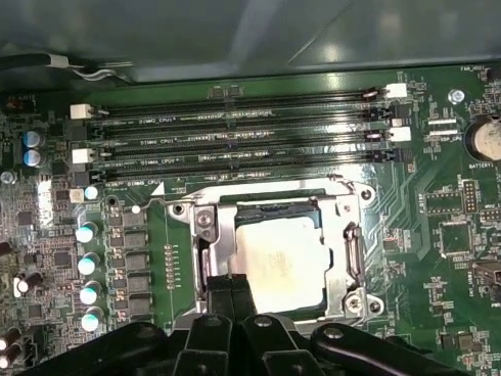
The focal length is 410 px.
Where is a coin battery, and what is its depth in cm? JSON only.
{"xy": [492, 136], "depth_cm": 20.1}
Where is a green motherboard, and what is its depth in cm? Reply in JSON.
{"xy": [452, 224], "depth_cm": 20.5}
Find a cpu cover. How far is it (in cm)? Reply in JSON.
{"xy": [352, 243], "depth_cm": 19.7}
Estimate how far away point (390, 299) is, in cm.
20.2
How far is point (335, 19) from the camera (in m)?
0.13
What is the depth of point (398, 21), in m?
0.13
